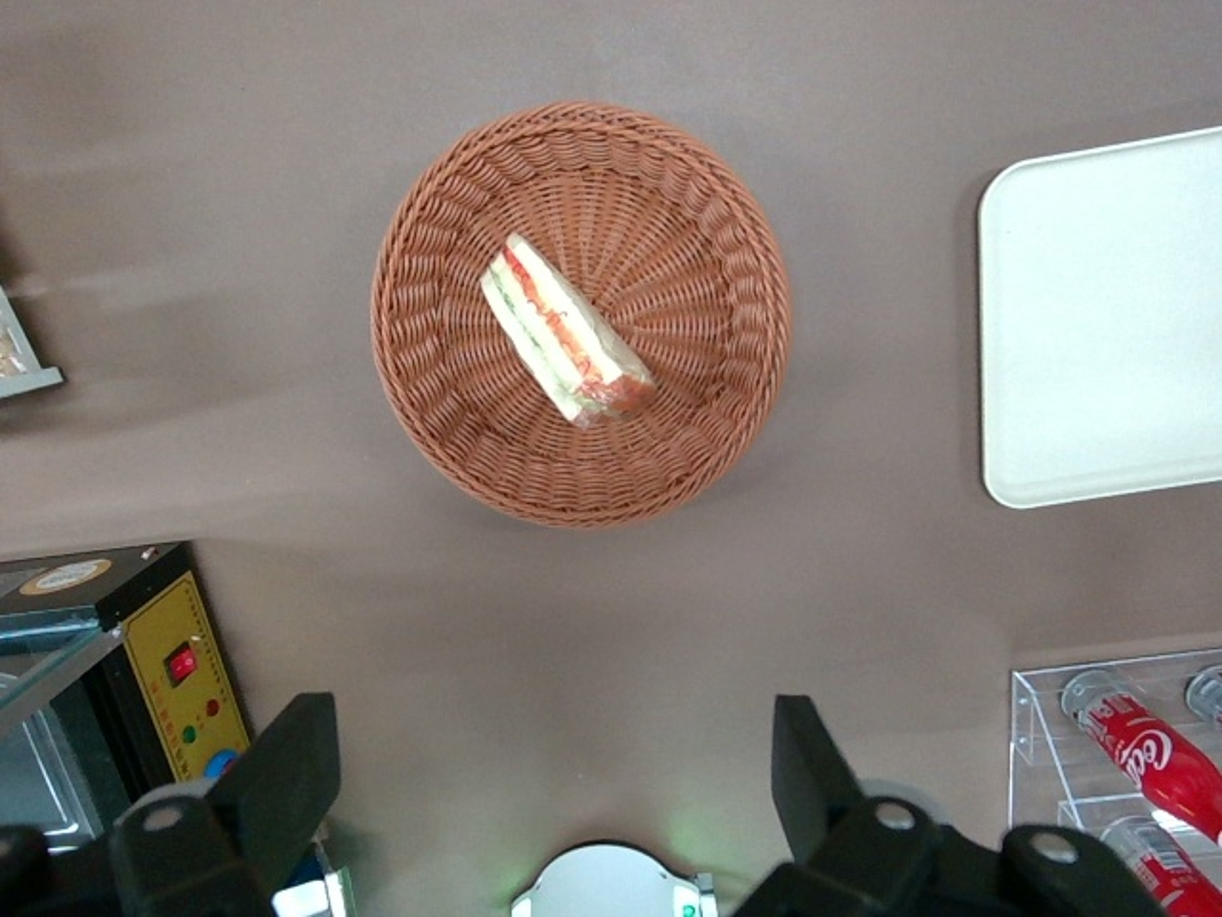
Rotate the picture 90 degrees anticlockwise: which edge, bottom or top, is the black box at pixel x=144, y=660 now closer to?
Bottom

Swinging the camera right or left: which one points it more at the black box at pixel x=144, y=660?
Left

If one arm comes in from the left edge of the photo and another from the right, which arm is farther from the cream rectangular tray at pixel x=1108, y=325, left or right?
Left

